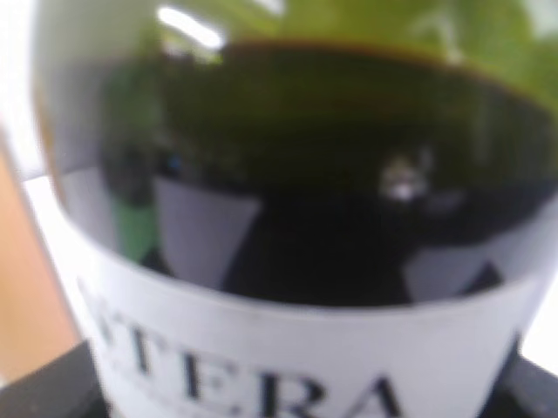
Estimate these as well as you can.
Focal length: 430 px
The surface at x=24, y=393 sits 6.6 cm from the camera.
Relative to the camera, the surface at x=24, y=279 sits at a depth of 12.3 cm.
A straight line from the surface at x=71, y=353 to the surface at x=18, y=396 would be 1.5 cm long.
